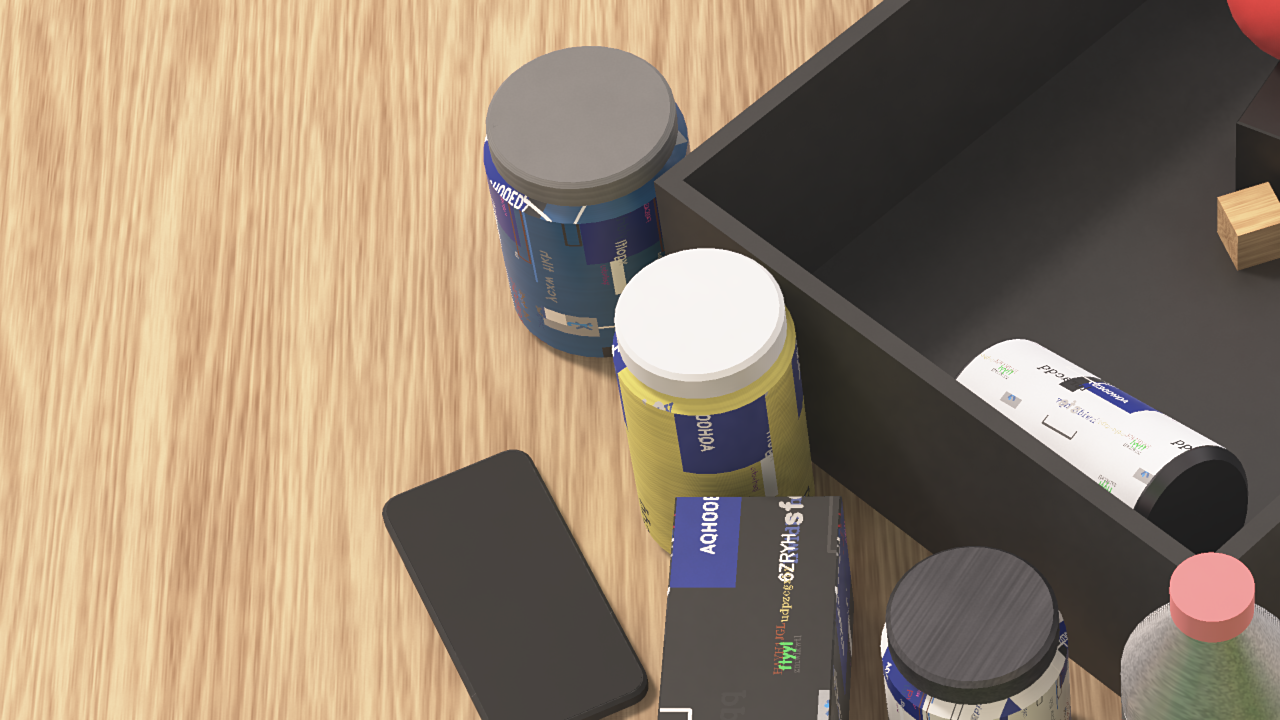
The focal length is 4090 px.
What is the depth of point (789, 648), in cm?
157.2
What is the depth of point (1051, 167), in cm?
180.5
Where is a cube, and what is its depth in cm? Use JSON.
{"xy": [1250, 225], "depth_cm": 174.3}
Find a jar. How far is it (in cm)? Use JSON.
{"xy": [579, 186], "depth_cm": 168.0}
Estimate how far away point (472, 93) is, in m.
1.874
